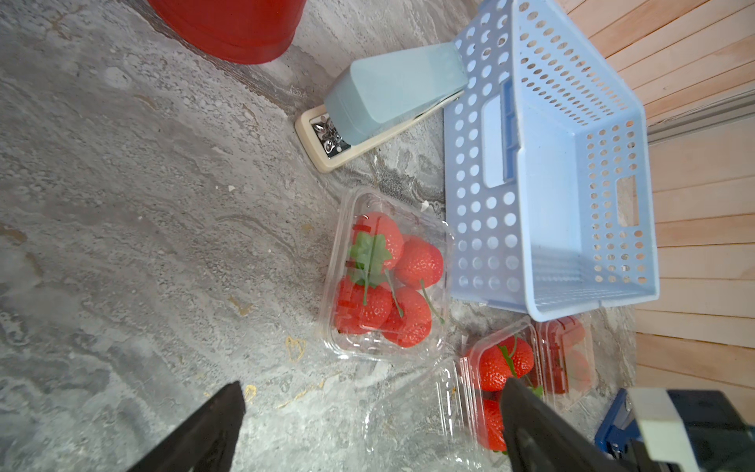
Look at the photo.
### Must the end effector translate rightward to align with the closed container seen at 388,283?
yes

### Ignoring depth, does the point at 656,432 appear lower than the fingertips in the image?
yes

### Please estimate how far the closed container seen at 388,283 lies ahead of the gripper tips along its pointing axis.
7.8 centimetres

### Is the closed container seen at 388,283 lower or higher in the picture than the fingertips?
higher

